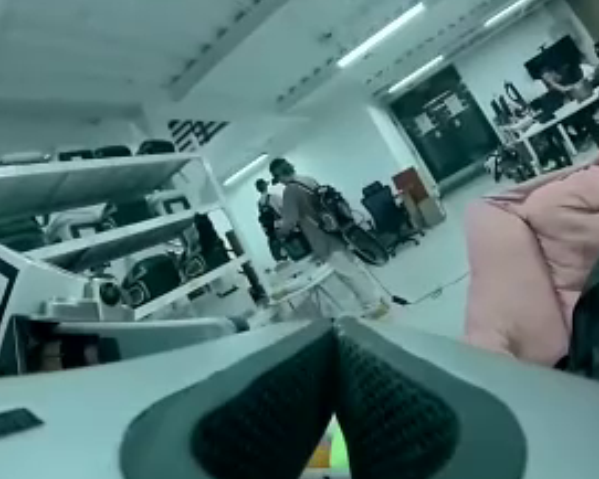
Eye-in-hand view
Is point (146, 201) or point (169, 49) the nearer one?
point (146, 201)
Given point (208, 213) and point (228, 140), return the one closer to the camera.
point (208, 213)
Kindly provide the distance between point (522, 215) and point (478, 272). (Unit: meters)
0.15
Point (478, 272) is how far from the camera in meters?
0.61
